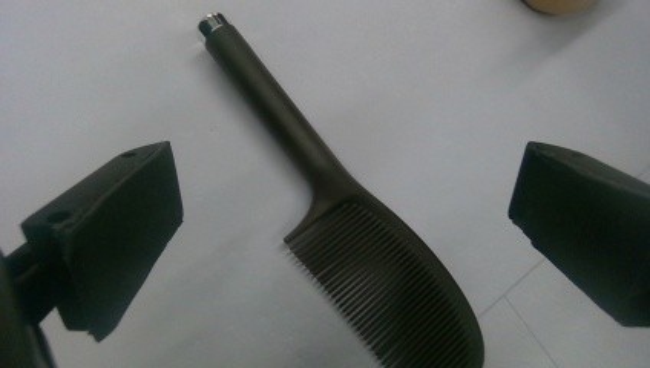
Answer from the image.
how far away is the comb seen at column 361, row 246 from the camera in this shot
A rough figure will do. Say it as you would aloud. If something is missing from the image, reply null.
Sixteen centimetres.
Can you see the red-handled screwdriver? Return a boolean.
False
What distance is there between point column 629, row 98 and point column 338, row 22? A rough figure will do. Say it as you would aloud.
Nineteen centimetres.
